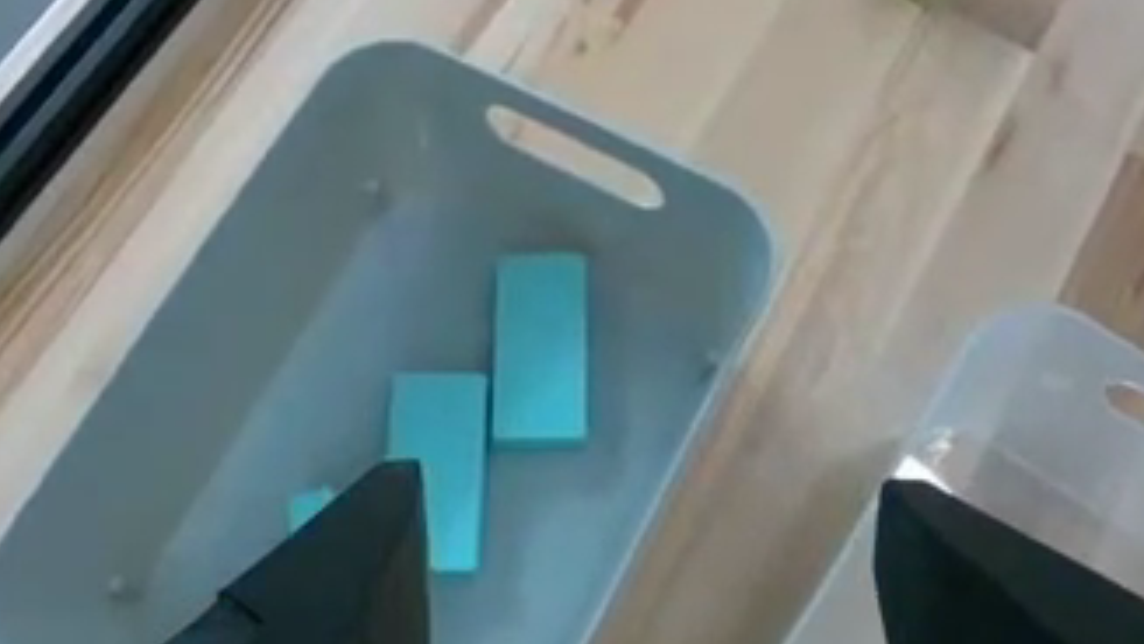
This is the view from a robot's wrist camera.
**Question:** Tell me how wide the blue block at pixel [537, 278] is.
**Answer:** Around 2.8cm, I'd say.

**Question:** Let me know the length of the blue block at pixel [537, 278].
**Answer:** 6.2cm, roughly.

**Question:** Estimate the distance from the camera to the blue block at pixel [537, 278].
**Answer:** That's 36.3cm.

